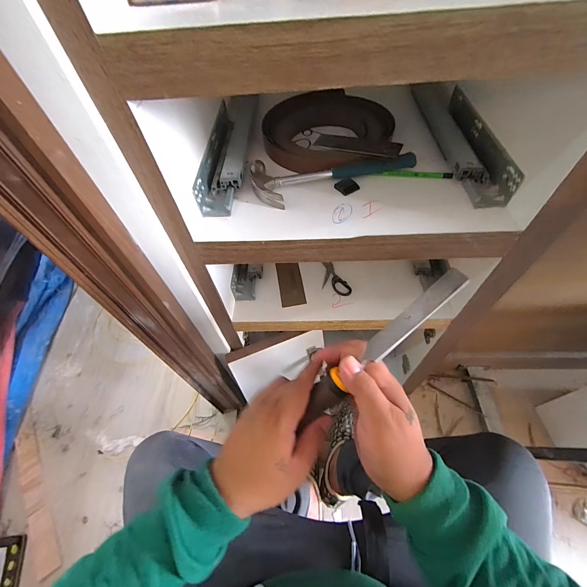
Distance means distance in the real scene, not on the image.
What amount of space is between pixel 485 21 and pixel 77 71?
31.1cm

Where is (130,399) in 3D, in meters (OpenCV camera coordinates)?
(-0.550, 0.359, 0.984)

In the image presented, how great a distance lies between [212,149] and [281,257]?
220 mm

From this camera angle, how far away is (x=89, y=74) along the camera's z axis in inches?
9.35

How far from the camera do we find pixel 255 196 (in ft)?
1.440

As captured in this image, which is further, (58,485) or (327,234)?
(58,485)

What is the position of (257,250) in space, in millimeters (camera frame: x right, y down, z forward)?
(-50, -60, 400)

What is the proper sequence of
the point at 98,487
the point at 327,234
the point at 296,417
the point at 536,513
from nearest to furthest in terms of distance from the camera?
the point at 296,417, the point at 327,234, the point at 536,513, the point at 98,487

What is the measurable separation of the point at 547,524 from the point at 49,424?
1.274 meters

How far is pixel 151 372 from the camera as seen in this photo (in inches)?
40.43

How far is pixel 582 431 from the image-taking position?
0.740 m

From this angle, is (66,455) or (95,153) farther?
(66,455)

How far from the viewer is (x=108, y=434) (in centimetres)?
92.5

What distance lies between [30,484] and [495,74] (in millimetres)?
1337

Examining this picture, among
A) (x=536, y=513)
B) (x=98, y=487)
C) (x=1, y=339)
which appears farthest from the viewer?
(x=1, y=339)

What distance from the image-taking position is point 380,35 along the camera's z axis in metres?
0.214

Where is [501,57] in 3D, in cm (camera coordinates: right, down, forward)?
(16.0, -18.2, 22.4)

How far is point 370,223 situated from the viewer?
393mm

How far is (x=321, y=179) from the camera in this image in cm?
44.2

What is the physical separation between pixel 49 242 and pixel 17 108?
0.147 metres

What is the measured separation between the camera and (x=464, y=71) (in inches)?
9.15

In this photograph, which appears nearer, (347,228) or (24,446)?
(347,228)

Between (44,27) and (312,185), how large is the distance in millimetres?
313
